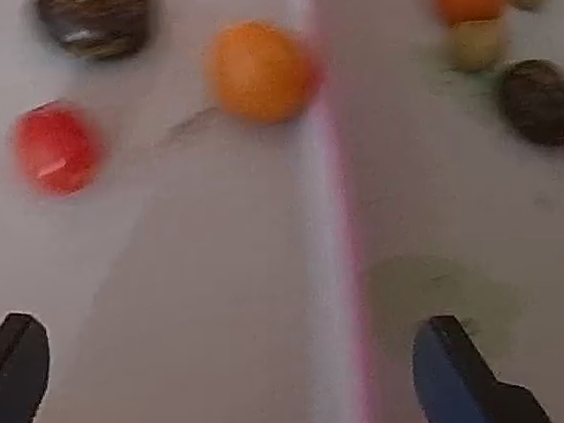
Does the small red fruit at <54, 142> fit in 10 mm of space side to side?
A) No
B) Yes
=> A
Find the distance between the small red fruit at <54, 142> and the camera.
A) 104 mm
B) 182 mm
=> B
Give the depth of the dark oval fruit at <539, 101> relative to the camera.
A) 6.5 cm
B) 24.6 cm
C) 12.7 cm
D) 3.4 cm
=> B
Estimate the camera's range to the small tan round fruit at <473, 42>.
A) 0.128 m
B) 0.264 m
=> B
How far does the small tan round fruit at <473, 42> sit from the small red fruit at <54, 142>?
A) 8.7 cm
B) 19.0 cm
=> B
